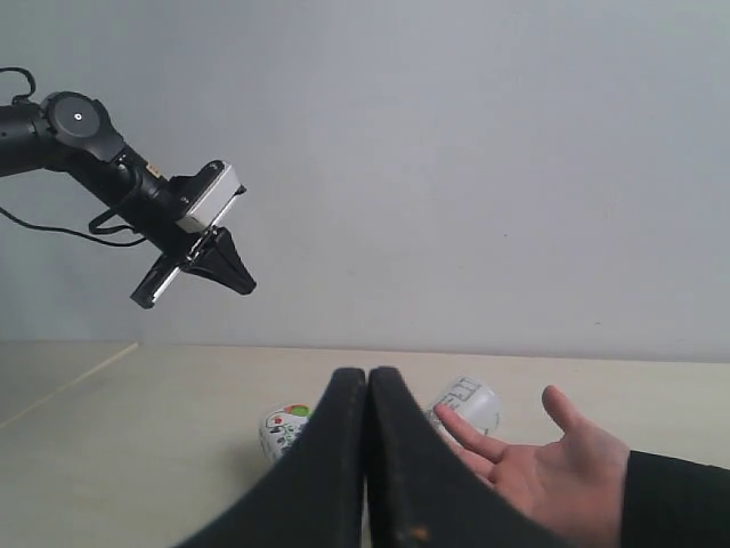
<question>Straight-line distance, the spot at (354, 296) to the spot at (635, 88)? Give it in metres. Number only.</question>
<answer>0.445</answer>
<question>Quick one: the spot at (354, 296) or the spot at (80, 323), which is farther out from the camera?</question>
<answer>spot at (80, 323)</answer>
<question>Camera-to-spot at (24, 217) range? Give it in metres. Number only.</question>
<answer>1.061</answer>
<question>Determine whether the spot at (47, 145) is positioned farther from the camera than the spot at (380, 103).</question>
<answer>nope</answer>
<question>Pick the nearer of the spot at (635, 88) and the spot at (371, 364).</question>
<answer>spot at (635, 88)</answer>
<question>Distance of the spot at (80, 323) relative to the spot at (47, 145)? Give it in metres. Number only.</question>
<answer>0.770</answer>
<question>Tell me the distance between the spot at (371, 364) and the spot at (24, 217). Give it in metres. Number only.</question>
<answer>0.733</answer>
